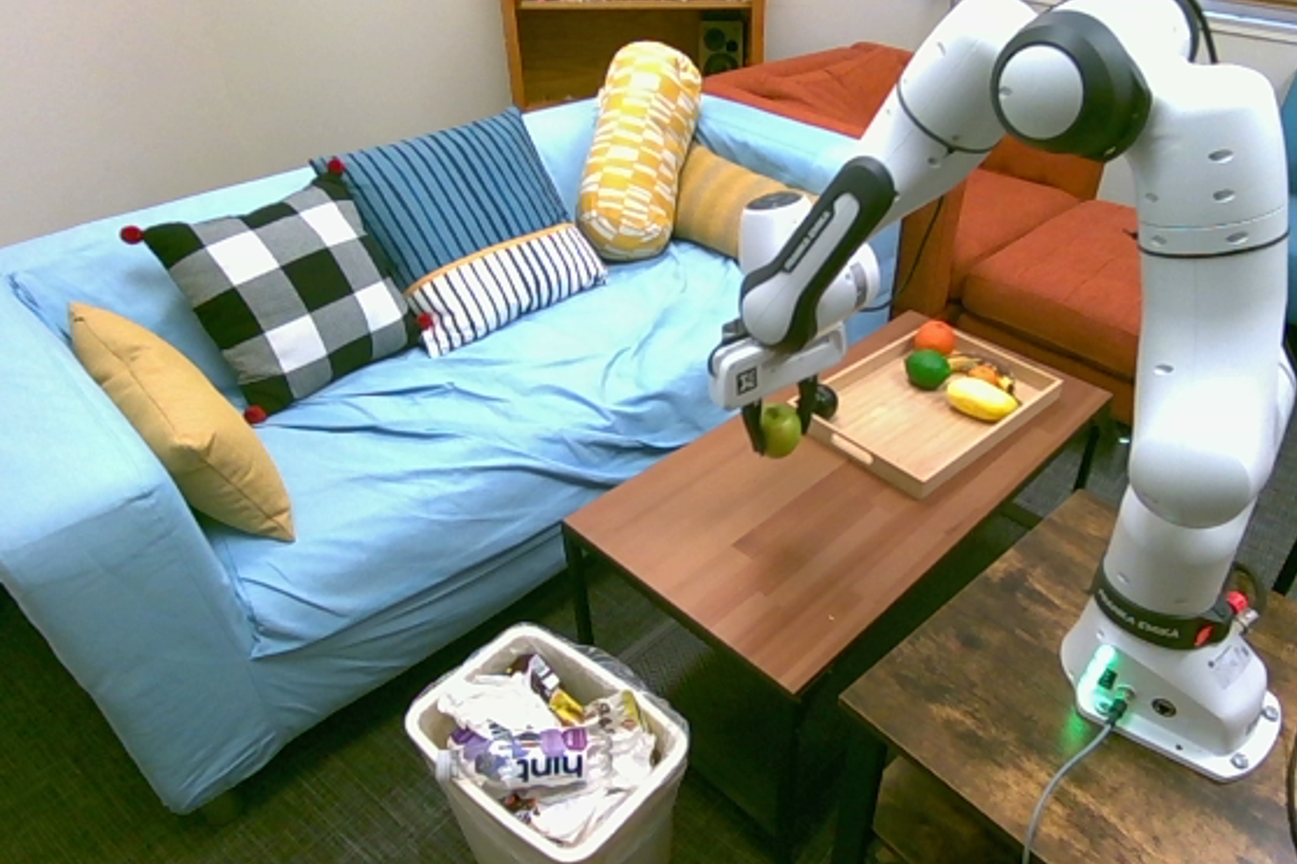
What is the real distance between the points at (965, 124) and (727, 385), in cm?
43.9
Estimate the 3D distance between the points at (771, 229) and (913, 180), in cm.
22.7
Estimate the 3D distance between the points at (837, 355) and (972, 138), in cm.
43.3
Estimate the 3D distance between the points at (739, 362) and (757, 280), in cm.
16.7
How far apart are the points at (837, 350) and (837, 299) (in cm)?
23.0
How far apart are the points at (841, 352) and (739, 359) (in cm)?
17.0
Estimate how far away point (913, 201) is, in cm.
87.8
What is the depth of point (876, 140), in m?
0.868
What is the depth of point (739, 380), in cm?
114.3
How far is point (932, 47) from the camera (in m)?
0.824
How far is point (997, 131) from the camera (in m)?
0.839
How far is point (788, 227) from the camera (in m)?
1.048
